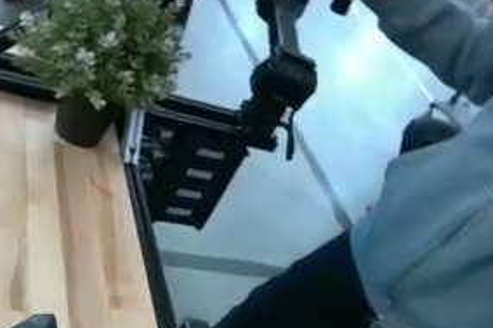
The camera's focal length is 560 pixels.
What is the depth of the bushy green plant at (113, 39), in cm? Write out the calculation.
Physical size ≈ 18.8 cm
Opposite edges: (19, 52), (180, 31)
Size in pixels = √((180 − 19)² + (52 − 31)²) = 162 px
Distance from the camera = focal length × physical size ÷ size in pixels = 560 × 18.8 ÷ 162 = 65.0 cm
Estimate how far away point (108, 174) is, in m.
0.742
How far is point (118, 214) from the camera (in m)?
0.694
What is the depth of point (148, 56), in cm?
63.7
